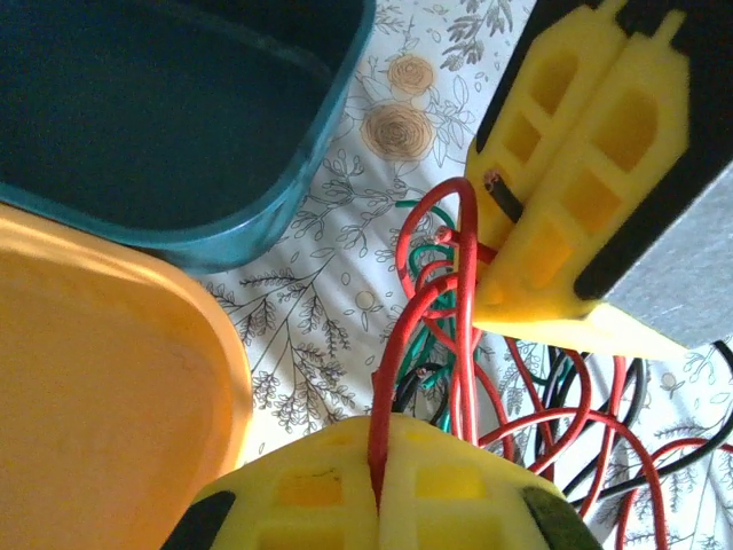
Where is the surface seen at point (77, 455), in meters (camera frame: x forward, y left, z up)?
(0.174, 0.116, -0.071)

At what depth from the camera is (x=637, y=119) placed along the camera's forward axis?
6.2 centimetres

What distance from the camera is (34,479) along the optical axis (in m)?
0.17

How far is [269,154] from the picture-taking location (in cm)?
22.6

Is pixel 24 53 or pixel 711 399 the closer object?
pixel 711 399

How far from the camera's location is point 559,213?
74 mm

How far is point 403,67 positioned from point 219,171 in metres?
0.12

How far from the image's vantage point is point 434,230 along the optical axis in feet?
0.73

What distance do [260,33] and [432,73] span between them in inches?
3.88

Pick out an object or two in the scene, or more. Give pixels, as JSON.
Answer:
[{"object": "black cable", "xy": [504, 198]}, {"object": "red cable", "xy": [460, 311]}]

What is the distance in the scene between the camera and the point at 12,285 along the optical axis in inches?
7.50

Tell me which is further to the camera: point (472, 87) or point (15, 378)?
point (472, 87)

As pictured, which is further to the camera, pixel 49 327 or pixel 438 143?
pixel 438 143

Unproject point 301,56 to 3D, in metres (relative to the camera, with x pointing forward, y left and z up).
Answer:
(0.243, 0.038, 0.120)

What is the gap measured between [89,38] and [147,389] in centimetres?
19.2

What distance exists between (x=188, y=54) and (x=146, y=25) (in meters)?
0.03

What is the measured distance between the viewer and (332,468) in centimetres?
7.1

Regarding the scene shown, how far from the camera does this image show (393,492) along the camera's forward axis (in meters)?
0.06
